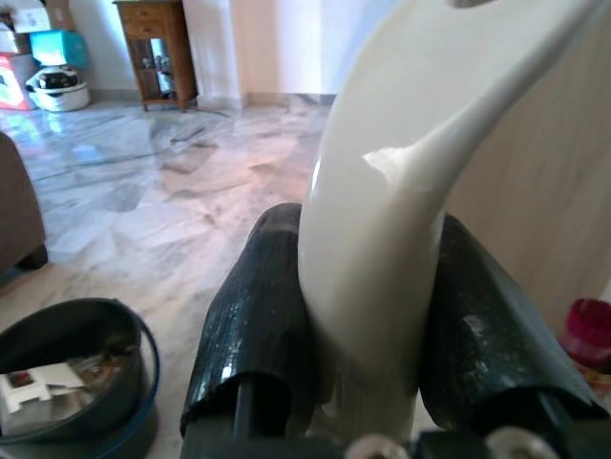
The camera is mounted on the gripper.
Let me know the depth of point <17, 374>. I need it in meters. 0.696
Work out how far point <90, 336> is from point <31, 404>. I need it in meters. 0.202
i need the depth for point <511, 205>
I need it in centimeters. 78.7
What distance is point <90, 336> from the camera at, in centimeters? 80.3
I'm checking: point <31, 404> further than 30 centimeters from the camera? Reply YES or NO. YES
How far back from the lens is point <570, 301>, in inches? 34.0
